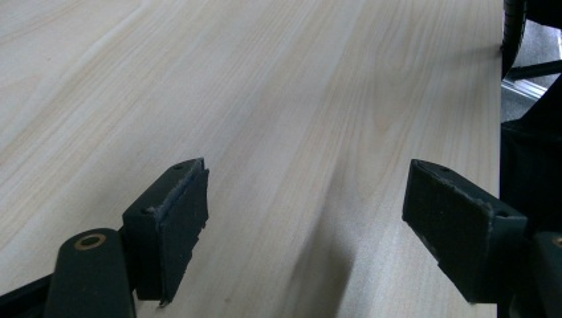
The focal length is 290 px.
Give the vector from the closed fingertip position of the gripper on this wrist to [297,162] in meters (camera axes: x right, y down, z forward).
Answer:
(-0.002, -0.005, 0.026)

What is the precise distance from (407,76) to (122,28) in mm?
171

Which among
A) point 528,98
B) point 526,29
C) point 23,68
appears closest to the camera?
point 23,68

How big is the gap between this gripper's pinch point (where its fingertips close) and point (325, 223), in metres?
0.03

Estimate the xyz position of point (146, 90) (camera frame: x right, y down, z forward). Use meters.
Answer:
(-0.067, -0.034, 0.144)

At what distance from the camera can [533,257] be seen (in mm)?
61

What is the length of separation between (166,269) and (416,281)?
104 mm

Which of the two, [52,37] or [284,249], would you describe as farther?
[52,37]

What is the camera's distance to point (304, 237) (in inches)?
4.82

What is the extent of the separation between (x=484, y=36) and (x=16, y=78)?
0.29m

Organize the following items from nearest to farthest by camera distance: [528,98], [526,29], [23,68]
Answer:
[23,68], [528,98], [526,29]

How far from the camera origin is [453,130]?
0.16m

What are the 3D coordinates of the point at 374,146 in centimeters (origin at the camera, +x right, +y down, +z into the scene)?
(4.9, -0.6, 15.0)

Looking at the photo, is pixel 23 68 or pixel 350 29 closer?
pixel 23 68

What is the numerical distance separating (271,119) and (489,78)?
15.4 cm

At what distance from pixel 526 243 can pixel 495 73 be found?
174 millimetres

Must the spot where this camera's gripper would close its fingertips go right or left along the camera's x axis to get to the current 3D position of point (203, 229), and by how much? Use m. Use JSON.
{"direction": "left", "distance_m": 0.042}

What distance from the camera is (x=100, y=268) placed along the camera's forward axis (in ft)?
0.18

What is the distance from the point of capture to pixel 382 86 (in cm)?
17.1

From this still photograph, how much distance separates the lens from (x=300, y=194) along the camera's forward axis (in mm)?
131

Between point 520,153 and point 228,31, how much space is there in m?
0.28

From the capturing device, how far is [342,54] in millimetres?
178

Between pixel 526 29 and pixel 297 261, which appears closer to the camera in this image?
pixel 297 261

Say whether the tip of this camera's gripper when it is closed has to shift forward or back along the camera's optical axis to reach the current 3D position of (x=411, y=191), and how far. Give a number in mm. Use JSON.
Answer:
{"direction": "back", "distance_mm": 18}

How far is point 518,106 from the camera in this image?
1.07 metres

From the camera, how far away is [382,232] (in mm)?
129

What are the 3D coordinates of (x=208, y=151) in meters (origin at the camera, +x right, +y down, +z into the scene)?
(-0.033, -0.003, 0.134)
